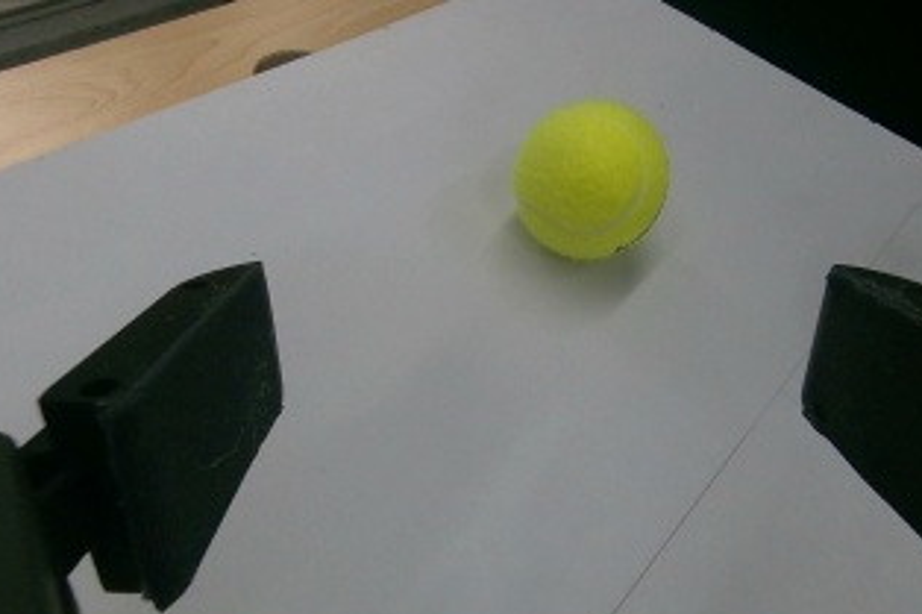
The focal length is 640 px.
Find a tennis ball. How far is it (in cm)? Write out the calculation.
Pixel: (591, 165)
Endpoints: (591, 101), (591, 257)
Size in the image = 257 − 101 = 156 px
Actual size ≈ 6.2 cm
Depth = focal length × actual size / size in the image = 640 × 6.2 / 156 = 25.4 cm
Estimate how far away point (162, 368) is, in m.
0.070
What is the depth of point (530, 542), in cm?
21.0
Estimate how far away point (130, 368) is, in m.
0.069
